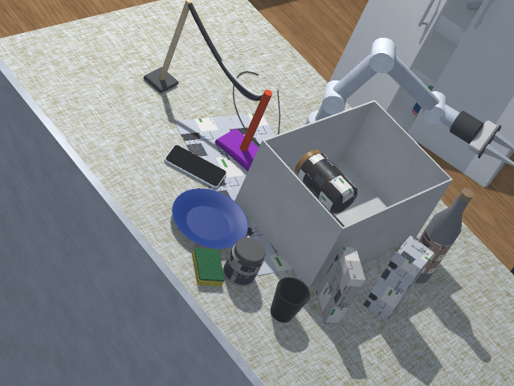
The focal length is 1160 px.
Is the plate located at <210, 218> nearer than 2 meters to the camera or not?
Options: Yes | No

No

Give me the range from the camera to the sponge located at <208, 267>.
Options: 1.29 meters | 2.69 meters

2.69 meters

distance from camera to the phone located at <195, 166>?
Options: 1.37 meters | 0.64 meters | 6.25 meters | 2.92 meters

2.92 meters

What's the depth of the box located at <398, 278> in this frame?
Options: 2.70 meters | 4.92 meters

2.70 meters

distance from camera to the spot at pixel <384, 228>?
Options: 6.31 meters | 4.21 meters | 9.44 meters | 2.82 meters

2.82 meters

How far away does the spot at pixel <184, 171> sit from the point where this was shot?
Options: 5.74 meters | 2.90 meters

2.90 meters

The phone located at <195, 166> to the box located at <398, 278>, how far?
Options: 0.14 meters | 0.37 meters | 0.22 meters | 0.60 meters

0.60 meters

